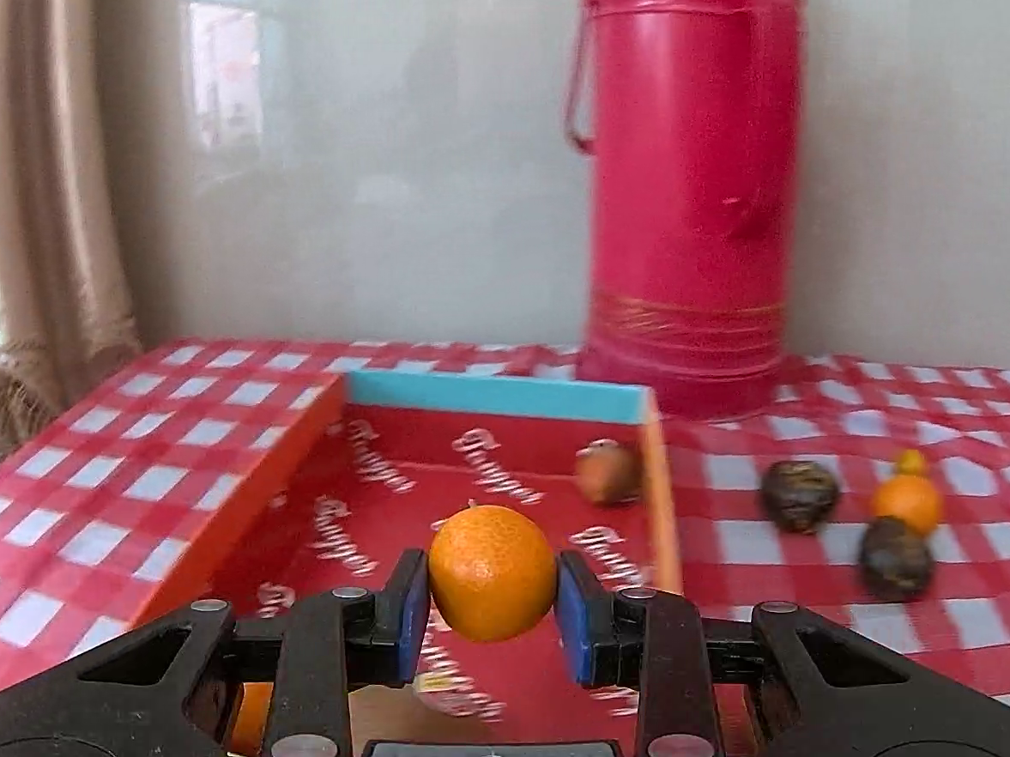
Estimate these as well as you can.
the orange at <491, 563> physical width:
2.7 centimetres.
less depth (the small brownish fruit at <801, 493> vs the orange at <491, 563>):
The orange.
